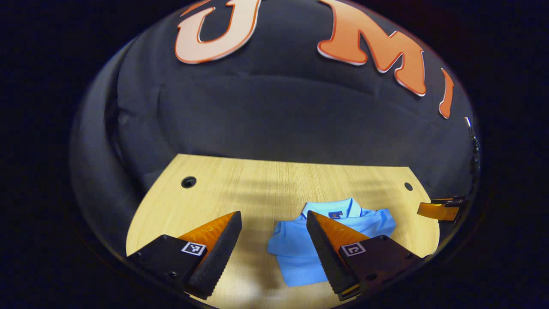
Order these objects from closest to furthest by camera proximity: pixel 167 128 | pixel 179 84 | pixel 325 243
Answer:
pixel 325 243, pixel 179 84, pixel 167 128

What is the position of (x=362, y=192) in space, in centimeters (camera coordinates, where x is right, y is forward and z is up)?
(30.1, 38.3, -13.3)

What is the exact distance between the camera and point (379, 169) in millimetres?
470

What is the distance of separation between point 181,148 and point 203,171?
0.143m

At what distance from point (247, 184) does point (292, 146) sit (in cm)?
19.6

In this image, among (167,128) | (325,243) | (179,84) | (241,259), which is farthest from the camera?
(167,128)

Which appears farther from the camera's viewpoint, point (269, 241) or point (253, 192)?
point (253, 192)

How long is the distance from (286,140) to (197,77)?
328mm

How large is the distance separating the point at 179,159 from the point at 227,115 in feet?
1.160

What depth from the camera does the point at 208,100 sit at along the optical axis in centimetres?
31.4

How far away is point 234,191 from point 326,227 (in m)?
0.339

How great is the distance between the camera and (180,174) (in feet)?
1.410

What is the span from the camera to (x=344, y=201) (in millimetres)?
359

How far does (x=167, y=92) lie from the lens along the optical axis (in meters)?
0.302

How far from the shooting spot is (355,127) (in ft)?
1.085

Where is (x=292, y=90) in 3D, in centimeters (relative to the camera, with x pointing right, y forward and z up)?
(4.3, 28.5, 18.0)

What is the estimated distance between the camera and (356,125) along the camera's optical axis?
326 millimetres

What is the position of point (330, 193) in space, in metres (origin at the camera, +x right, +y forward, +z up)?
(0.179, 0.394, -0.127)

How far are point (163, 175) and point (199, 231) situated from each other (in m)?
0.497

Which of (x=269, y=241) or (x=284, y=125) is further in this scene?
(x=284, y=125)

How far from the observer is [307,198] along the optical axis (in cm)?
38.4

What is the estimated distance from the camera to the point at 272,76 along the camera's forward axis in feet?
0.858
